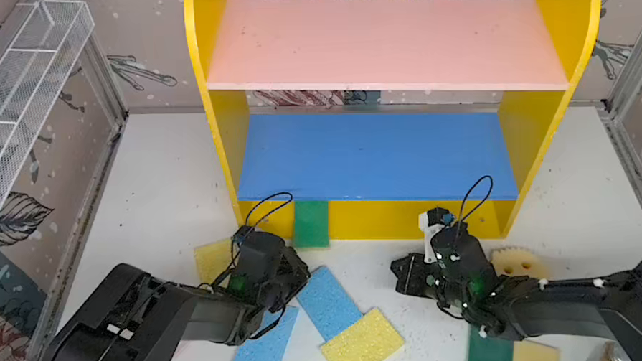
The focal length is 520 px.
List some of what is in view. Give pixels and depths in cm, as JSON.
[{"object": "yellow cellulose sponge", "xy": [364, 344], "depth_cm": 86.8}]
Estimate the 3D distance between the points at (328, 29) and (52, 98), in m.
0.449
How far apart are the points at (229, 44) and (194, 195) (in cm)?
44.4
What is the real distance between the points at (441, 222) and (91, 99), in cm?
82.4
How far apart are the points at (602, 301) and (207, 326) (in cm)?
43.3
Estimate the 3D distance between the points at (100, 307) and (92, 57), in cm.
78.0
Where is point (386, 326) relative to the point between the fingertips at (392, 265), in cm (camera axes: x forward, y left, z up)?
-4.4, 1.3, -9.5
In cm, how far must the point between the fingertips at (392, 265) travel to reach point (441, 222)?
14.0
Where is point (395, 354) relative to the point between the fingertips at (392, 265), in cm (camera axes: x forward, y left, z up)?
-6.5, 0.0, -13.4
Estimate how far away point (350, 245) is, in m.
0.977
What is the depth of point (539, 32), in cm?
77.9
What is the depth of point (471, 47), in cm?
75.9
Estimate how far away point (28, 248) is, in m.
0.949
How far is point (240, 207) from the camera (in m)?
0.928
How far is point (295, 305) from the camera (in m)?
0.923
